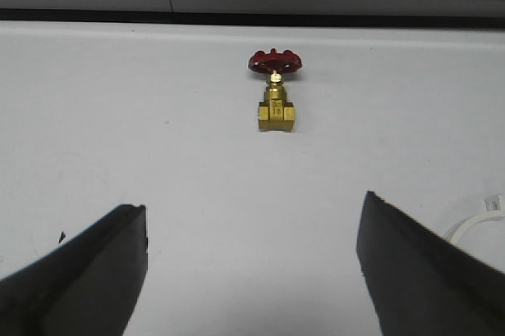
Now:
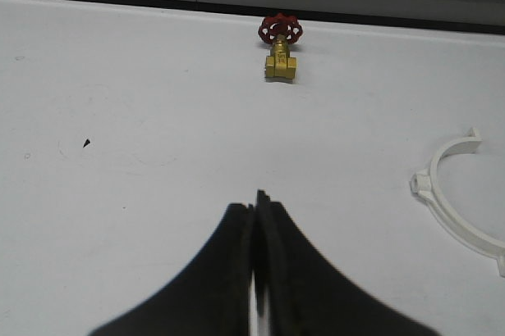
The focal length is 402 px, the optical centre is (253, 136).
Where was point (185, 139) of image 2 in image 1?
[169, 225]
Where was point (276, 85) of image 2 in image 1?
[271, 136]
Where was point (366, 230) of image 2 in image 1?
[368, 334]
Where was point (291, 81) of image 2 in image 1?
[290, 130]
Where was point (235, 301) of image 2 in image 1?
on the gripper
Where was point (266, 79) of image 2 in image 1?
[260, 129]
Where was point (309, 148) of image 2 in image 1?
[308, 226]
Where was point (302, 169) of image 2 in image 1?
[300, 256]
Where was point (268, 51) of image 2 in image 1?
[261, 83]
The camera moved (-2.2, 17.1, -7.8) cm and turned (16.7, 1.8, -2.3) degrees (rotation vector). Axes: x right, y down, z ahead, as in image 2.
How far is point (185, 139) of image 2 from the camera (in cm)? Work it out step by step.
In image 1: (169, 225)
Lens distortion: small
Corrected for the turn = (169, 225) rotated by (-16.7, -1.8, 2.3) degrees = (138, 357)
Disparity in y = 357 − 139 = 218 px
Pixels from centre = 357 − 136 = 221 px
Depth = (focal length × move down − pixels from centre × move ahead) / disparity = (402 × 17.1 − 221 × (-7.8)) / 218 = (6874.2 − (-1723.8)) / 218 = 8598 / 218 = 39.4 cm
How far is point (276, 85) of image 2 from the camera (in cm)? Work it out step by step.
In image 1: (271, 136)
Lens distortion: small
Corrected for the turn = (271, 136) rotated by (-16.7, -1.8, 2.3) degrees = (256, 257)
Disparity in y = 257 − 85 = 172 px
Pixels from centre = 257 − 136 = 121 px
Depth = (focal length × move down − pixels from centre × move ahead) / disparity = (402 × 17.1 − 121 × (-7.8)) / 172 = (6874.2 − (-943.8)) / 172 = 7818 / 172 = 45.5 cm
